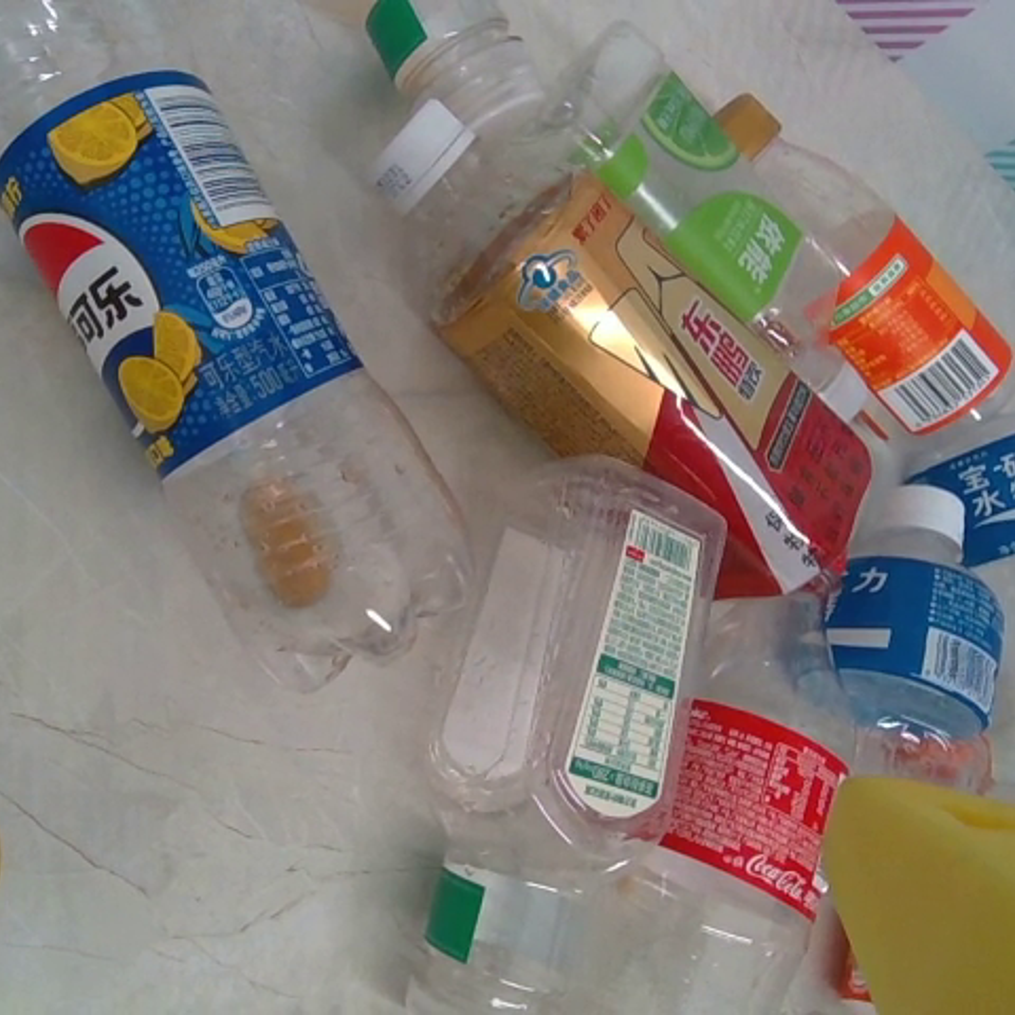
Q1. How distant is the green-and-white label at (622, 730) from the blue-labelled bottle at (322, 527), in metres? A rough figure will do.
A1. about 0.09 metres

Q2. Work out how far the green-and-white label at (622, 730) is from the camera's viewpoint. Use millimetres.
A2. about 209 millimetres

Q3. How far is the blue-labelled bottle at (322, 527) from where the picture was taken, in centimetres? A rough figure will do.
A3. about 18 centimetres

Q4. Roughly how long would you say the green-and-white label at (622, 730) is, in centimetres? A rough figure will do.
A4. about 8 centimetres

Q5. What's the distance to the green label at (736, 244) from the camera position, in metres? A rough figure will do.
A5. about 0.26 metres

